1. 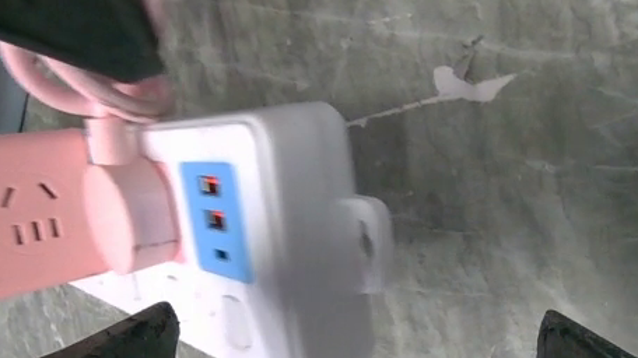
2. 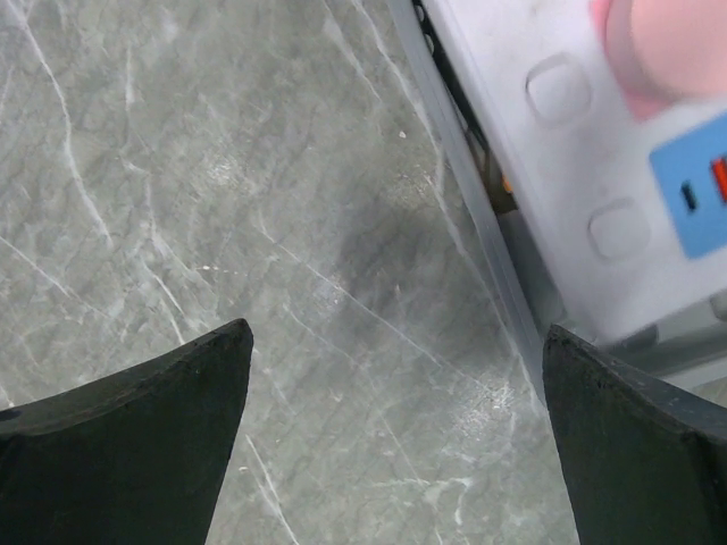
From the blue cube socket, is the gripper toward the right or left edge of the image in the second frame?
left

